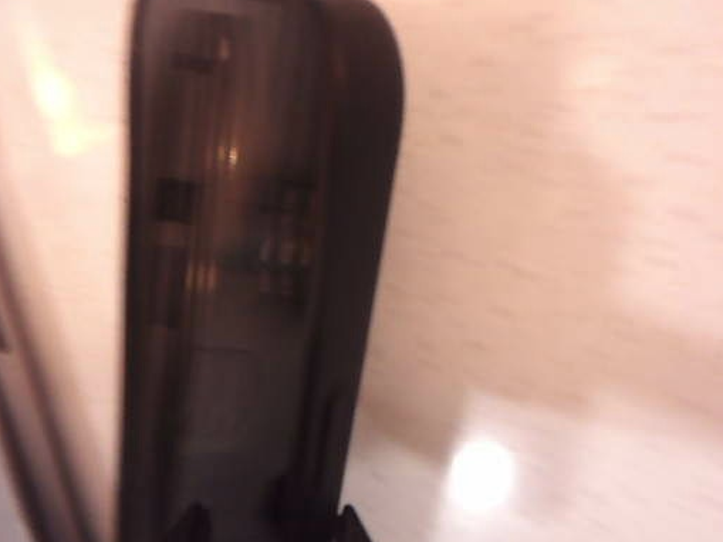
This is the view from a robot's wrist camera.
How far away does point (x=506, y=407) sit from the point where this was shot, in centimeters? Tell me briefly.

Around 11.8 centimeters.

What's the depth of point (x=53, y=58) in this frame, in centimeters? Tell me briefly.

15.2 centimeters.

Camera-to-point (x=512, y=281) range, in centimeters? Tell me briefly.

Estimated at 11.0 centimeters.

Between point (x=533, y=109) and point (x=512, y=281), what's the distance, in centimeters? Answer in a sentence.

That's roughly 2.8 centimeters.

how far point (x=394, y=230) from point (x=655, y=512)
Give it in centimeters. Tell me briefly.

6.5 centimeters

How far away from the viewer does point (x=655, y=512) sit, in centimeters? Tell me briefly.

11.0 centimeters or so.

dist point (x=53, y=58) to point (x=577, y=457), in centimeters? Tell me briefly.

Looks like 14.3 centimeters.

